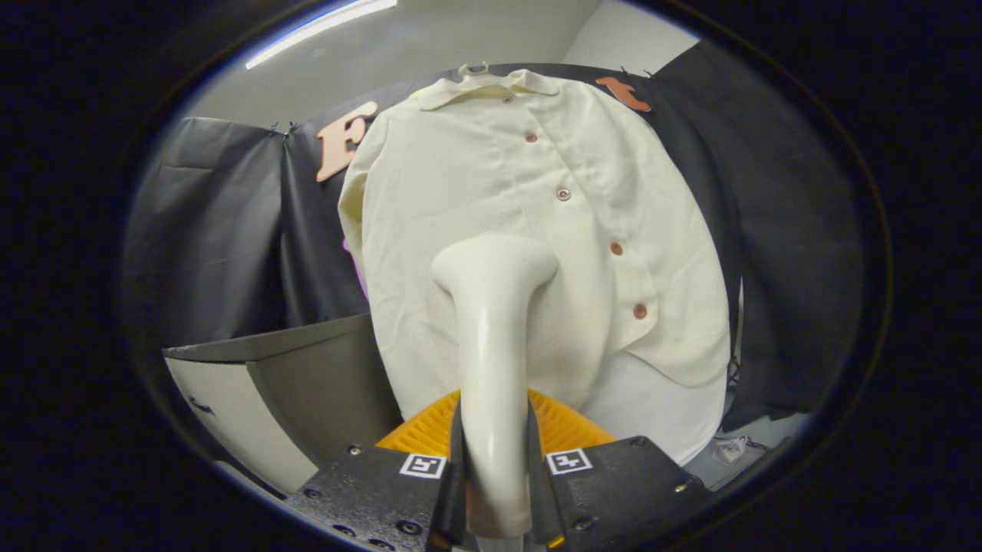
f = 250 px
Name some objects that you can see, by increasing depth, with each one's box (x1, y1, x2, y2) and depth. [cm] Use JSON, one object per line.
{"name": "white ironing board", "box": [579, 352, 727, 465], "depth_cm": 20.6}
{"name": "cream button shirt", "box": [338, 70, 730, 418], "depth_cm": 23.8}

